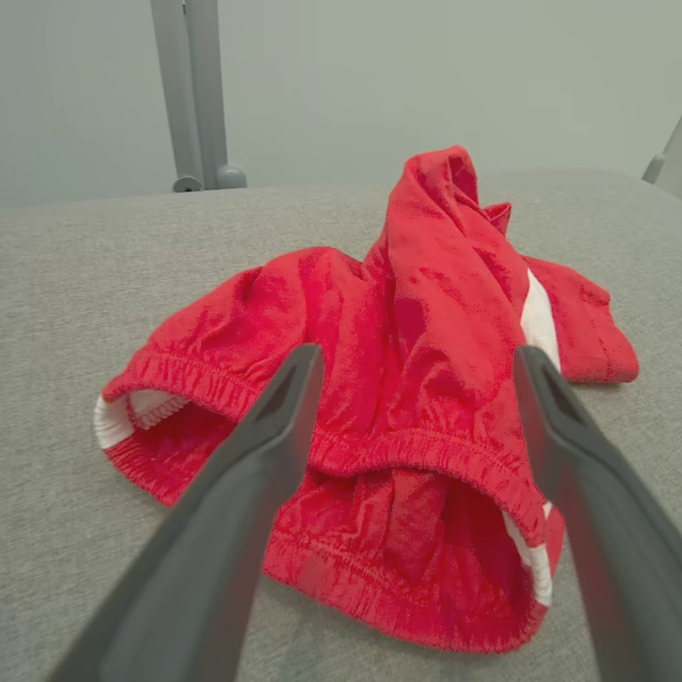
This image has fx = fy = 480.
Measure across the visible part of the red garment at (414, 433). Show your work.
Actual size ≈ 17.9 cm
Endpoints: (251, 270), (552, 571)
Apparent size = sqrt((552 - 251)^2 + (571 - 270)^2) = 426 px
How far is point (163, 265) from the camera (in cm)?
29.1
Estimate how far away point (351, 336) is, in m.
0.217
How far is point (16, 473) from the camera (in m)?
0.181
